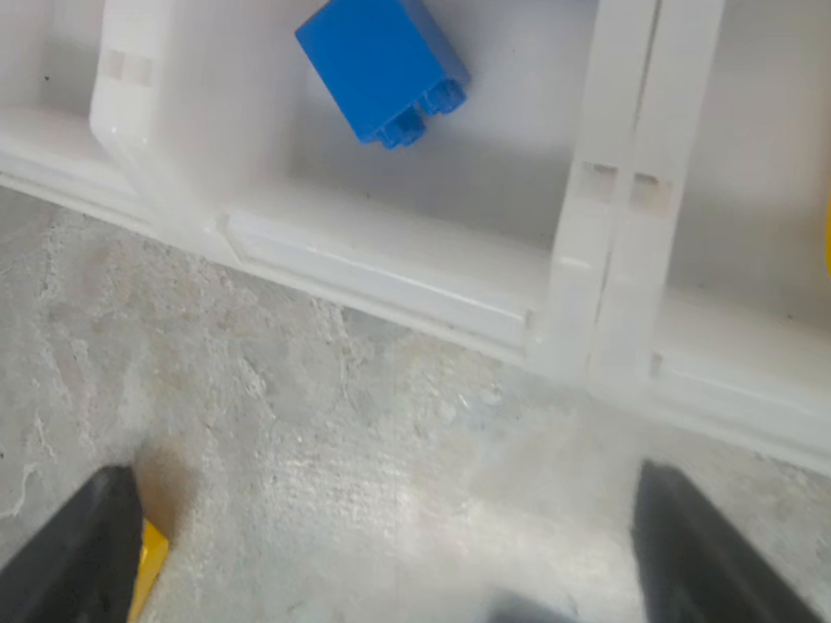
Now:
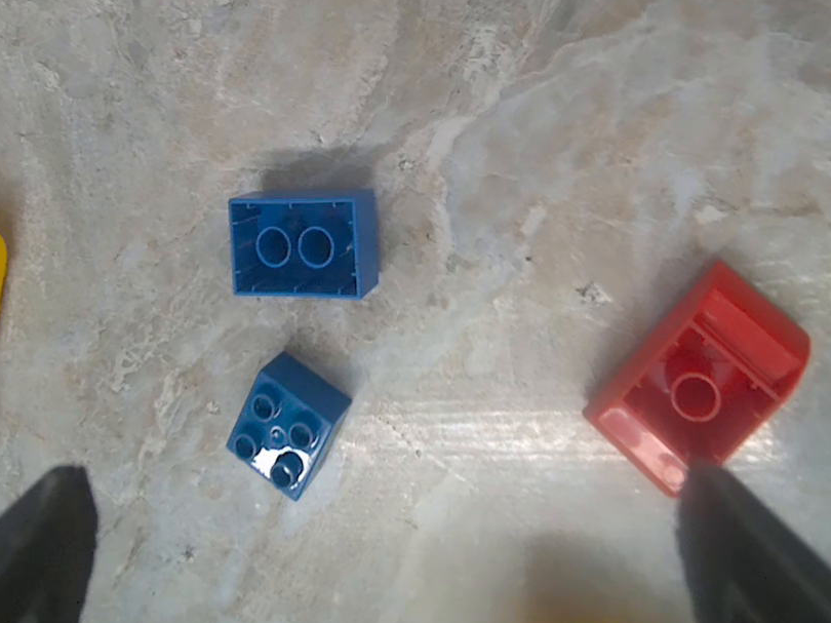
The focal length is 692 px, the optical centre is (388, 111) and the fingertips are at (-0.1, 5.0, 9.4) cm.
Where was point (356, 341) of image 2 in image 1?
out of view
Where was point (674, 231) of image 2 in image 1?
out of view
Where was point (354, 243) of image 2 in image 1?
out of view
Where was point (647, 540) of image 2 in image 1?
out of view
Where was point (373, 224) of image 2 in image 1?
out of view
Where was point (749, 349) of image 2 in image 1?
out of view
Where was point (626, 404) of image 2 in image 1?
out of view
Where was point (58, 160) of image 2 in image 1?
[245, 474]
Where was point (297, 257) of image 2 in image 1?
out of view
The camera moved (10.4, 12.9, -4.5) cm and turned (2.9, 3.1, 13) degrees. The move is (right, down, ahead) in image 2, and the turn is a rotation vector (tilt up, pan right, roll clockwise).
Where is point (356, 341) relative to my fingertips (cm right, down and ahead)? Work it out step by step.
Same point in image 1: out of view, so can't triangulate
Depth ≈ 25.3 cm
Right of the camera ≈ -1.2 cm
Down from the camera ≈ 7.9 cm
From the fingertips = (right, down, depth) − fingertips = (-1.2, 7.9, 25.3) − (-0.1, 5.0, 9.4) = (-1.1, 2.9, 15.9) cm
Between the fingers? no
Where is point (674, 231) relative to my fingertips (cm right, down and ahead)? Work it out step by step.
Same point in image 1: out of view, so can't triangulate
Depth ≈ 21.8 cm
Right of the camera ≈ 9.1 cm
Down from the camera ≈ 3.5 cm
From the fingertips = (right, down, depth) − fingertips = (9.1, 3.5, 21.8) − (-0.1, 5.0, 9.4) = (9.2, -1.5, 12.4) cm
Between the fingers? no
